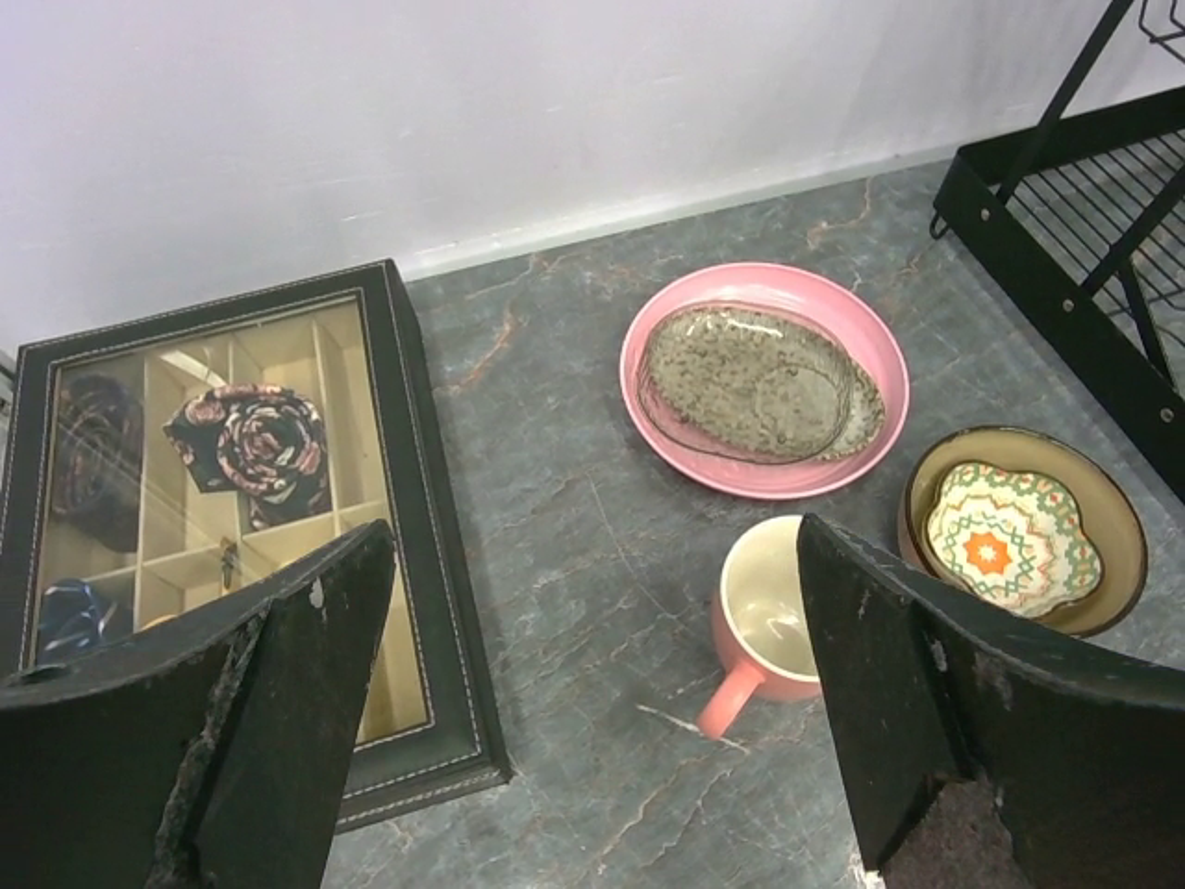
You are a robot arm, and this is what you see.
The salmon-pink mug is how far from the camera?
41.9 centimeters
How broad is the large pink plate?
19.8 centimeters
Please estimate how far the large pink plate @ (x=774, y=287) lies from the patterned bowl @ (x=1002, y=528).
23.3 centimeters
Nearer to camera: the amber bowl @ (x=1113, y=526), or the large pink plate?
the amber bowl
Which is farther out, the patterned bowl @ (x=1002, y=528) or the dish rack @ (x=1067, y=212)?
the dish rack
